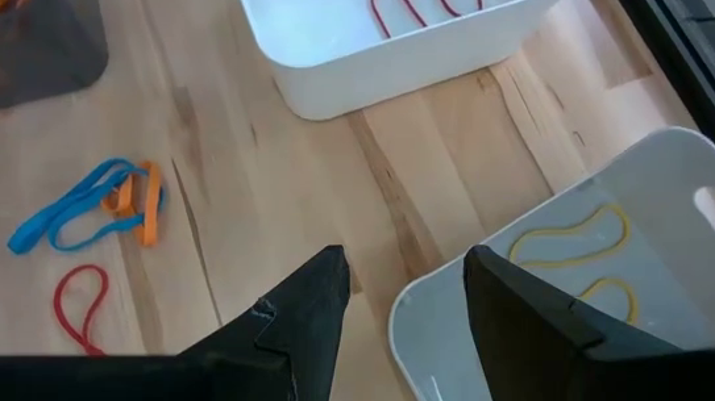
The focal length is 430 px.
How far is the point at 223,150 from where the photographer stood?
0.951 feet

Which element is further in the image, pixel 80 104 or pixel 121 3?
pixel 121 3

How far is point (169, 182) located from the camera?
0.283m

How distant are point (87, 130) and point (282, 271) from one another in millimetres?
163

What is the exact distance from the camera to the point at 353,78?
0.813ft

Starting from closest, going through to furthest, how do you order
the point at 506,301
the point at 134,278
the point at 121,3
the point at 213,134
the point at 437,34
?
1. the point at 506,301
2. the point at 437,34
3. the point at 134,278
4. the point at 213,134
5. the point at 121,3

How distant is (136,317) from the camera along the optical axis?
0.260 metres

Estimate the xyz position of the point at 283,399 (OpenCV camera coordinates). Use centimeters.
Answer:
(-0.9, 2.5, 5.4)

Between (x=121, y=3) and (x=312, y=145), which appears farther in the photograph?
(x=121, y=3)

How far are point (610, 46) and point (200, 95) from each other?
30.8cm

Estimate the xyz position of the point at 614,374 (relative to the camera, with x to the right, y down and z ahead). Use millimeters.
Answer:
(32, 22, 53)

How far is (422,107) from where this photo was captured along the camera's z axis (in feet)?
0.992

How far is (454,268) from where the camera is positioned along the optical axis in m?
0.269

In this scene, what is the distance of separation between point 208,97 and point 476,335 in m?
0.261

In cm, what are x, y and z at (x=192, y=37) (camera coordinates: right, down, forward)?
(-11.9, -11.8, 31.2)

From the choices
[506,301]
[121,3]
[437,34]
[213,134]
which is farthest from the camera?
[121,3]

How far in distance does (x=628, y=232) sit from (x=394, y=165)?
162 mm

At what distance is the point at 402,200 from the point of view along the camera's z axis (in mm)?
284

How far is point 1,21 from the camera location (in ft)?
0.739

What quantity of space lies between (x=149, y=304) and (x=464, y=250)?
0.196m

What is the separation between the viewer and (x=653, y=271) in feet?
0.889

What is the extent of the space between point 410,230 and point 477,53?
12.5 cm

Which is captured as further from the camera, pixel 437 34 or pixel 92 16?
pixel 92 16
